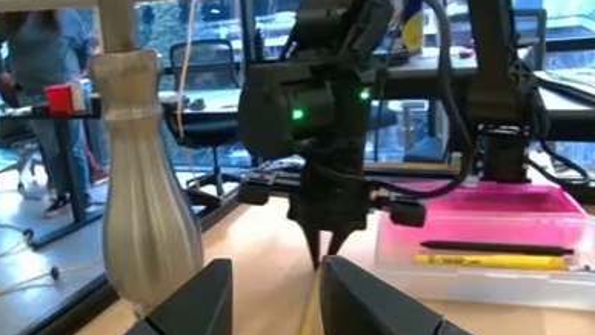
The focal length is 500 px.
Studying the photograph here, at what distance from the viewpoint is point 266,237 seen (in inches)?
25.05

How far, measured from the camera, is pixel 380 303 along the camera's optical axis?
0.081 metres

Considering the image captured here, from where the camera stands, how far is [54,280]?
225.9 centimetres

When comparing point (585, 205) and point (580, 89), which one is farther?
point (580, 89)

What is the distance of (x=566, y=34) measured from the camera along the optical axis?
338.8 centimetres

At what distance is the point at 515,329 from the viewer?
42.6cm

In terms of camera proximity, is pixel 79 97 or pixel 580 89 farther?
pixel 79 97

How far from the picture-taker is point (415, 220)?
476 millimetres

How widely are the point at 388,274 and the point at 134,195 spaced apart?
0.908 ft

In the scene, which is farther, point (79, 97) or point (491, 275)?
point (79, 97)

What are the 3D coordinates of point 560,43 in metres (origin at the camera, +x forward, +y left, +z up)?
(3.412, -1.637, 0.775)

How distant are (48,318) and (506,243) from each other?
45.1cm

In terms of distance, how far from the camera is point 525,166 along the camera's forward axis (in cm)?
68.8

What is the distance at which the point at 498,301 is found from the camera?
1.472 feet

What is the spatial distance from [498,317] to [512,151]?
29.6cm

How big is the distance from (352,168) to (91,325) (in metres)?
0.284

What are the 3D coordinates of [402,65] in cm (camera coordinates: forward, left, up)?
(109.2, -21.3, 21.3)

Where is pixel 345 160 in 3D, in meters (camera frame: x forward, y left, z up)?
(0.448, -0.040, 0.006)

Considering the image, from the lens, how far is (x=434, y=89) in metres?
1.020

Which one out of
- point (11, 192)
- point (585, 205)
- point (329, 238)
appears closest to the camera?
point (329, 238)

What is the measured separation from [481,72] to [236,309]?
16.29 inches

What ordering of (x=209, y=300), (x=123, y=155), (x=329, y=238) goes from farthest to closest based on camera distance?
1. (x=329, y=238)
2. (x=123, y=155)
3. (x=209, y=300)

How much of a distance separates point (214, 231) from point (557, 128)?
22.96 inches
